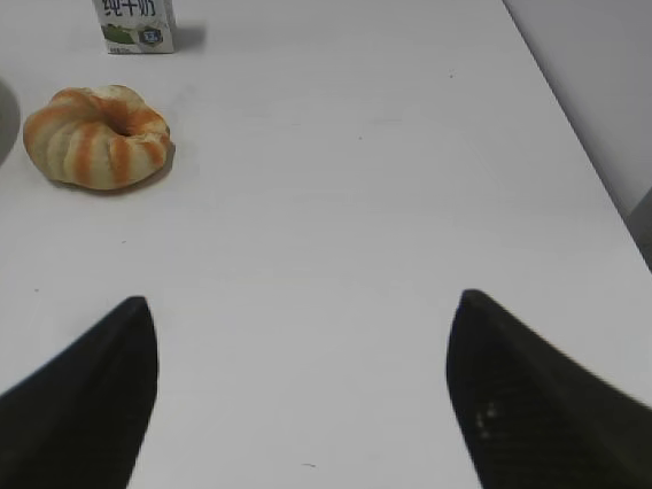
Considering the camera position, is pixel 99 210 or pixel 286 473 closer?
pixel 286 473

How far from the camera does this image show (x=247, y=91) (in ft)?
1.743

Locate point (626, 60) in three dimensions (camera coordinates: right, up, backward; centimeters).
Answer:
(24.2, 14.9, -45.8)

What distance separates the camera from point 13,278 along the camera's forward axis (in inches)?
15.83

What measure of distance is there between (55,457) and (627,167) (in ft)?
1.582

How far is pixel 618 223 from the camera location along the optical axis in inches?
17.05

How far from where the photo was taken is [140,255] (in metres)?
0.414

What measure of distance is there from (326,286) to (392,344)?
62 mm

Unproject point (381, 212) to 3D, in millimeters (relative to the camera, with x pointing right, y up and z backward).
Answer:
(44, 25, -441)

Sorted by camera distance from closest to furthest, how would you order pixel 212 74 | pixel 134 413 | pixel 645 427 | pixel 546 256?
1. pixel 645 427
2. pixel 134 413
3. pixel 546 256
4. pixel 212 74

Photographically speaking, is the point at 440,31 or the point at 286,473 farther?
the point at 440,31

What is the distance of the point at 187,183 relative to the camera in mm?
459

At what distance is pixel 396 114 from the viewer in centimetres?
51.1

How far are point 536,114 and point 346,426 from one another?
33.1cm

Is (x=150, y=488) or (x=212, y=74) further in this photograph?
(x=212, y=74)

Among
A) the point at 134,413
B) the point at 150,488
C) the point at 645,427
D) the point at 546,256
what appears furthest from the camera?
the point at 546,256

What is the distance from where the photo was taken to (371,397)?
35.4 cm

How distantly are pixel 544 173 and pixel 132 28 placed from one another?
0.392 m

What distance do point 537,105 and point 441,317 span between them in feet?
0.812

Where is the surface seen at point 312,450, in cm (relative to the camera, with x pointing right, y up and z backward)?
(-0.8, -12.0, -33.6)

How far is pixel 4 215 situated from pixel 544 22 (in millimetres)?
528

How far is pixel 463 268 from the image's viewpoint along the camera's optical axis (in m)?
0.410

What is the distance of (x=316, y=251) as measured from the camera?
41.9cm
